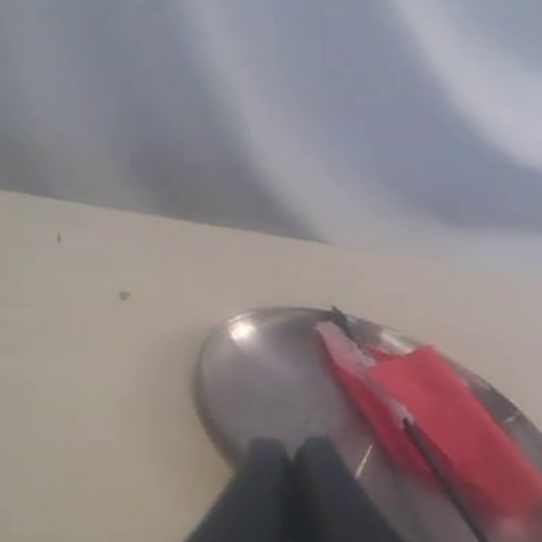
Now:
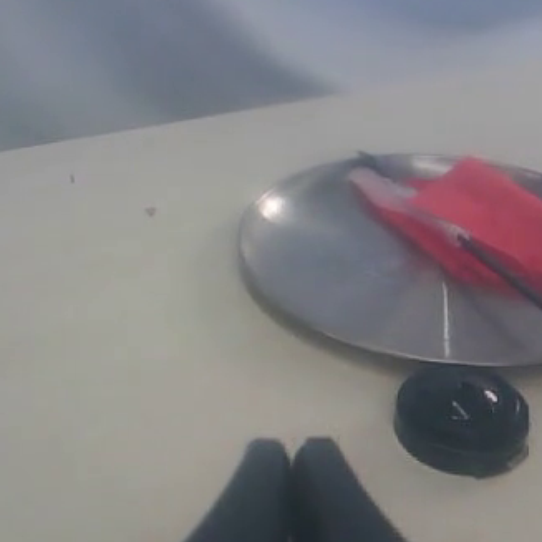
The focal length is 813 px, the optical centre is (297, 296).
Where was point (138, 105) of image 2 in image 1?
[133, 186]
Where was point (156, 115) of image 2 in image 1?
[146, 201]
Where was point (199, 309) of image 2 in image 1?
[145, 408]
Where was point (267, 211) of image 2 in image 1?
[236, 333]
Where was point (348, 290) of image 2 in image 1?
[289, 437]
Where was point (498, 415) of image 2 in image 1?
out of view
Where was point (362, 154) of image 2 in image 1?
[335, 310]
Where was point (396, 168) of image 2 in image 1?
[363, 334]
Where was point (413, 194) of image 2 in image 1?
[372, 365]
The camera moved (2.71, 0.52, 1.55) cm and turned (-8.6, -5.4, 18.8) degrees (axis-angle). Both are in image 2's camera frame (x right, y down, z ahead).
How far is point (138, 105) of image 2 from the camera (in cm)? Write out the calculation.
In image 1: (133, 186)
Lens distortion: small
With the camera's turn undone = (133, 186) rotated by (8.6, 5.4, -18.8) degrees = (160, 111)
Disparity in x = 160 - 138 = 22 px
Pixels from centre = 160 - 297 = -137 px
Depth = (focal length · move right - pixels from centre · move ahead) / disparity = (813 · 2.71 - (-137) · 1.55) / 22 = (2203.23 - (-212.35)) / 22 = 2415.58 / 22 = 109.8 cm
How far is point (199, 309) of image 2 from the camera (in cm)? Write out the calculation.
In image 1: (145, 408)
Lens distortion: small
With the camera's turn undone = (145, 408) rotated by (8.6, 5.4, -18.8) degrees = (247, 316)
Disparity in x = 247 - 199 = 48 px
Pixels from centre = 247 - 297 = -50 px
Depth = (focal length · move right - pixels from centre · move ahead) / disparity = (813 · 2.71 - (-50) · 1.55) / 48 = (2203.23 - (-77.5)) / 48 = 2280.73 / 48 = 47.5 cm
